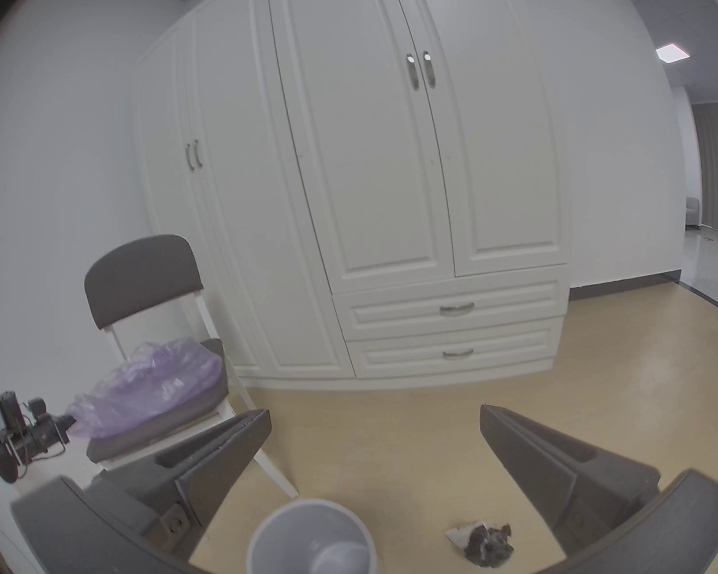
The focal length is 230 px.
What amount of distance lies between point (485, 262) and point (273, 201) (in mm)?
678

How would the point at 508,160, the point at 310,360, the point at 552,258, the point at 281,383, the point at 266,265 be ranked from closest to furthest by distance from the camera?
1. the point at 508,160
2. the point at 552,258
3. the point at 266,265
4. the point at 310,360
5. the point at 281,383

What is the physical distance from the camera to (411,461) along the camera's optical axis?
55.9 cm

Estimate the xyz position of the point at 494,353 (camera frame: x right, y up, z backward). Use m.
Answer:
(0.483, -0.237, -0.717)

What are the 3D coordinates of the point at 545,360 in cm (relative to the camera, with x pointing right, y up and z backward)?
(71.5, -27.7, -68.7)

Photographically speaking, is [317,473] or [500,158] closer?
[500,158]

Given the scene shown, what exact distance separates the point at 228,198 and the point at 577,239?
1.715m

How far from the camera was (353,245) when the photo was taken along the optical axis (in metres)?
0.688

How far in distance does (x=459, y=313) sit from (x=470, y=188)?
381 millimetres

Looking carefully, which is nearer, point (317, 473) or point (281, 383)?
point (317, 473)

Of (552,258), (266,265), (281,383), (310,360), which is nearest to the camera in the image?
(552,258)

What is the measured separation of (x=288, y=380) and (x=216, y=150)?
965 mm

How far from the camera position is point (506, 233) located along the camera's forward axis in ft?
1.906

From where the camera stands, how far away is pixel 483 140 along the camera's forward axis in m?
0.506

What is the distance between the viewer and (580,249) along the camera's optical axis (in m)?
0.982

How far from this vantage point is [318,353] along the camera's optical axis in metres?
0.868

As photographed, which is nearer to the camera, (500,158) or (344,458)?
(500,158)

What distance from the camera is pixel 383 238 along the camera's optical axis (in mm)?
663

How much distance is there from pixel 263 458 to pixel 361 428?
0.377m

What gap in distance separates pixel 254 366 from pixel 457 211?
1031 mm

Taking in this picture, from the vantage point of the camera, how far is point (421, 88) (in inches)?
19.26

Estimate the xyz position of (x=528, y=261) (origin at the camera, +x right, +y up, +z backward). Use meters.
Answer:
(0.511, 0.082, -0.586)

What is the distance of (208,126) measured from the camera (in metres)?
0.624
